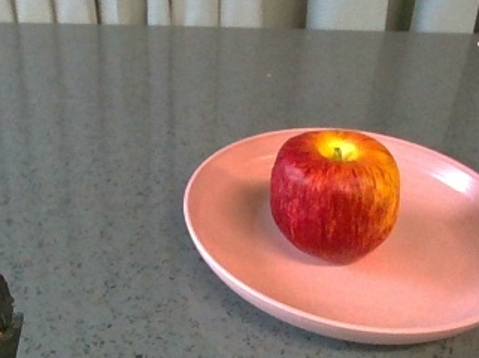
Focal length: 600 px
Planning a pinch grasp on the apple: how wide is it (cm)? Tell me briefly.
The apple: about 6.8 cm.
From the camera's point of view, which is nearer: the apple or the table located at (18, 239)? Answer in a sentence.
That's the apple.
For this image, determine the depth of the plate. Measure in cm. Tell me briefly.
34.0 cm.
